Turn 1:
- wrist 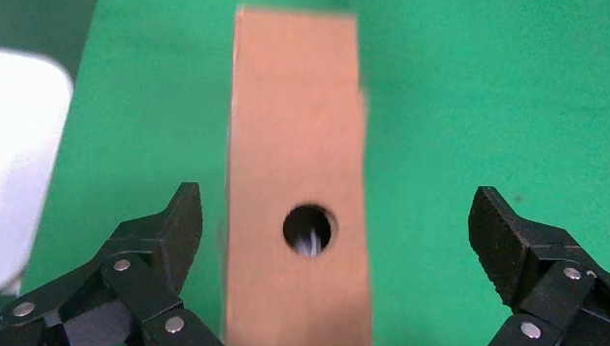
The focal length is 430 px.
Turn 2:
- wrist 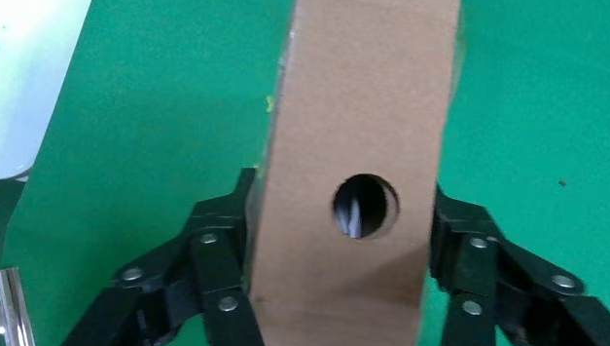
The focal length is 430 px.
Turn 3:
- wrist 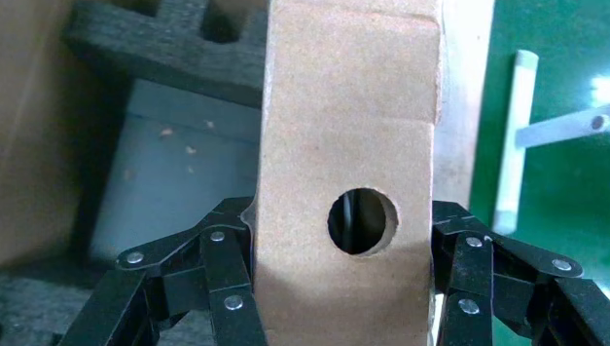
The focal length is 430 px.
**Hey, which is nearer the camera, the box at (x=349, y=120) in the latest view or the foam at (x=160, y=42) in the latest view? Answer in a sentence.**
Checking the box at (x=349, y=120) in the latest view against the foam at (x=160, y=42) in the latest view, the one with less depth is the box.

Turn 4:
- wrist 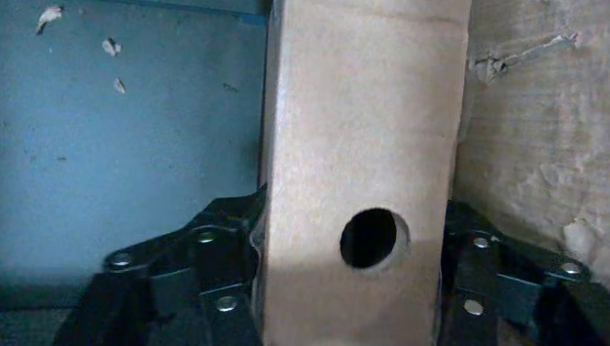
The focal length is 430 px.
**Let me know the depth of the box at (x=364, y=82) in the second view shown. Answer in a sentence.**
The distance between the camera and the box at (x=364, y=82) in the second view shown comes out to 12.3cm.

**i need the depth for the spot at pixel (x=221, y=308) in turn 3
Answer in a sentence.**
Relative to the camera, the spot at pixel (x=221, y=308) in turn 3 sits at a depth of 9.0cm.

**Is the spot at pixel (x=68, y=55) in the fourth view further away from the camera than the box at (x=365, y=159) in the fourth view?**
yes

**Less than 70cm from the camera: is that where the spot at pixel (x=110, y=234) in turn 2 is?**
yes

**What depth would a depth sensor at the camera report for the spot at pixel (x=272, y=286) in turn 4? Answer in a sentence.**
By my estimate, the spot at pixel (x=272, y=286) in turn 4 is 11.7cm from the camera.

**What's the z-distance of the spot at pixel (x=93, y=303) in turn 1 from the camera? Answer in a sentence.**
From the lens, the spot at pixel (x=93, y=303) in turn 1 is about 9.6cm away.

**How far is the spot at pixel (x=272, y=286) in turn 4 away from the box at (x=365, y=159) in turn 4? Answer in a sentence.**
The distance from the spot at pixel (x=272, y=286) in turn 4 to the box at (x=365, y=159) in turn 4 is 4.3cm.

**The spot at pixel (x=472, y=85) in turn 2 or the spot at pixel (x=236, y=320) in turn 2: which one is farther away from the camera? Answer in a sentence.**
For the spot at pixel (x=472, y=85) in turn 2 versus the spot at pixel (x=236, y=320) in turn 2, the deeper object is the spot at pixel (x=472, y=85) in turn 2.

